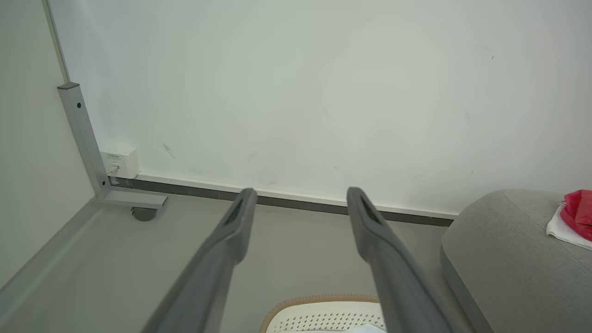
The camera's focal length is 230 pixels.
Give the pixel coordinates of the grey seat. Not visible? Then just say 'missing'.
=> x=499, y=240
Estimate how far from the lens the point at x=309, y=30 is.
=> 545mm.
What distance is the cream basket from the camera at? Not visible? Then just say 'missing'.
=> 447mm.
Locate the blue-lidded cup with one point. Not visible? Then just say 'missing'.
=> missing
